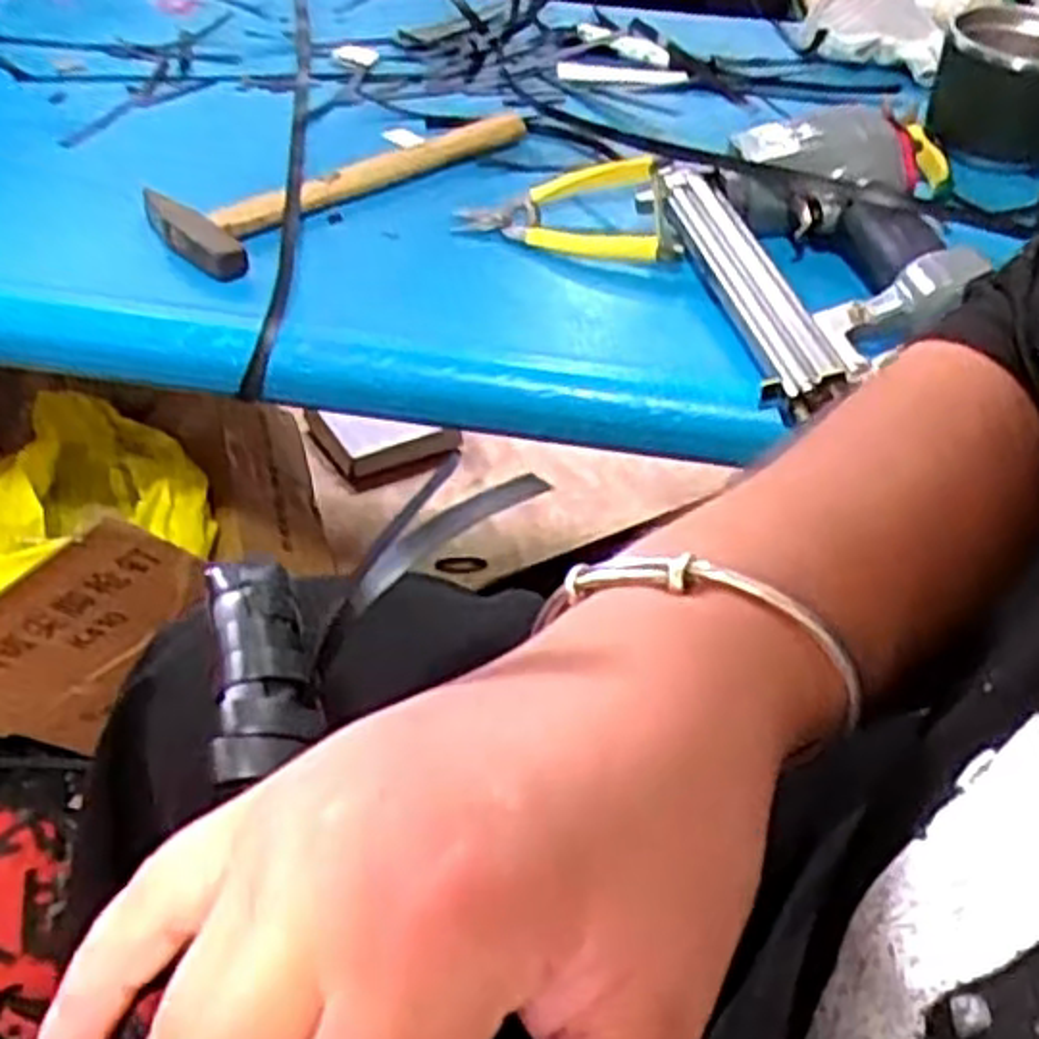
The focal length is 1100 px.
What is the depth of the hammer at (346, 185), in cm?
71.9
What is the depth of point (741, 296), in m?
0.595
